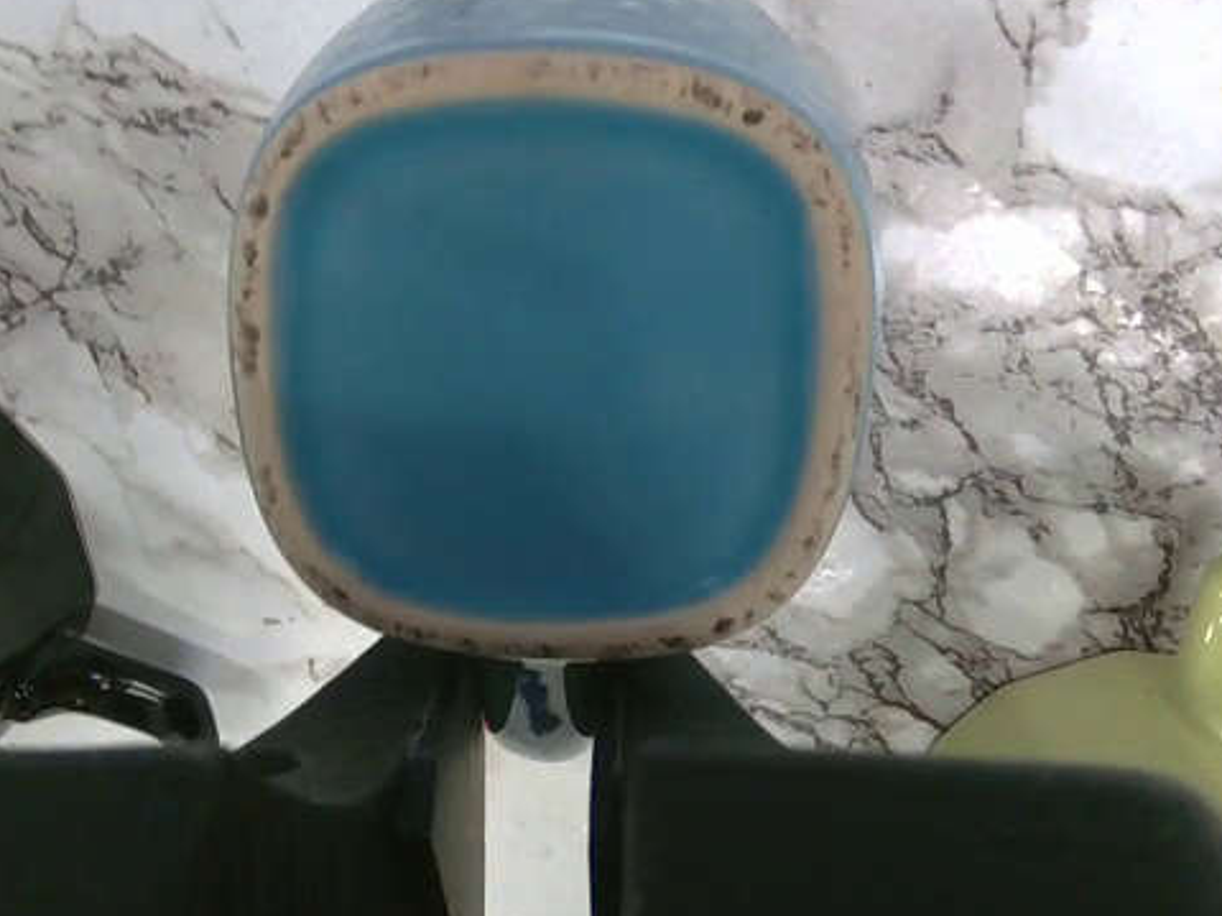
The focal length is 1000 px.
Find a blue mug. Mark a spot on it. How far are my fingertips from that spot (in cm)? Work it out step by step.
Where the fingertips would meet: pixel (549, 573), depth ≈ 14.9 cm
Blue mug: pixel (554, 279), depth ≈ 8.2 cm
Ahead = object depth - fingertip depth = 8.2 - 14.9 = -6.7 cm
Right of the fingertips ≈ 0.3 cm
Down from the fingertips ≈ -3.3 cm
Distance = √(ahead² + right² + down²) = √((-6.7)² + 0.3² + (-3.3)²) = 7.5 cm
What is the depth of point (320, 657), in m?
0.209
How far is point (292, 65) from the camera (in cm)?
16.9
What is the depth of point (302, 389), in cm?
8.5
